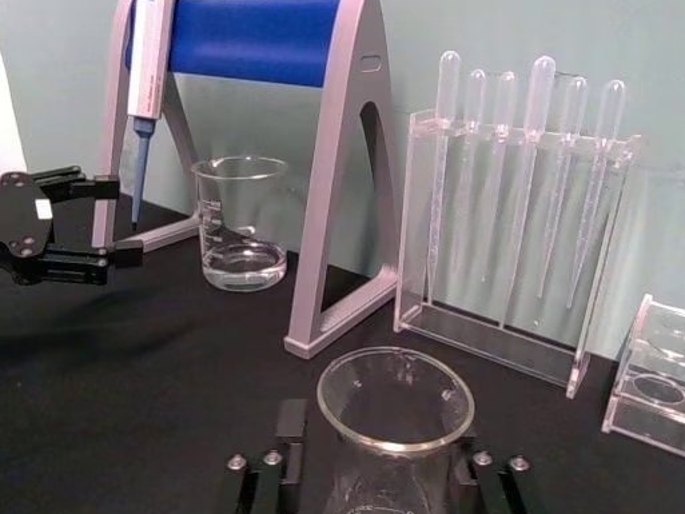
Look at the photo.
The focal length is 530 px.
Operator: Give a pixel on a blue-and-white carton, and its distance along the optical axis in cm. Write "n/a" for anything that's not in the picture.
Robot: n/a
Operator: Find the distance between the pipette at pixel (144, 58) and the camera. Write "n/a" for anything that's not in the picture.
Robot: 46.5 centimetres.
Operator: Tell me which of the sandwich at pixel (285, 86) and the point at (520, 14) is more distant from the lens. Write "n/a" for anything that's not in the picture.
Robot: n/a
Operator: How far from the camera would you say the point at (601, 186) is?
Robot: 36.1 centimetres.
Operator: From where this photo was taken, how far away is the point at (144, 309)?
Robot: 47.7 centimetres.
